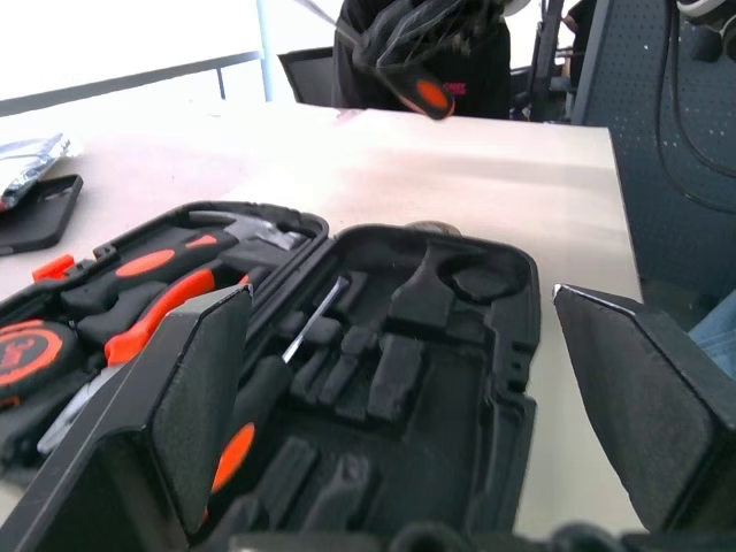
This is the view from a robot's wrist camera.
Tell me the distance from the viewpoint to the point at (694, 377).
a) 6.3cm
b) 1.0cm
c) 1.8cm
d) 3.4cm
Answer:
a
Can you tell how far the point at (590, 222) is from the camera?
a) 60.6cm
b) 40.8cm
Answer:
b
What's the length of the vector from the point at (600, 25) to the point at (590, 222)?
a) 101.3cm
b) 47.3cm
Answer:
a
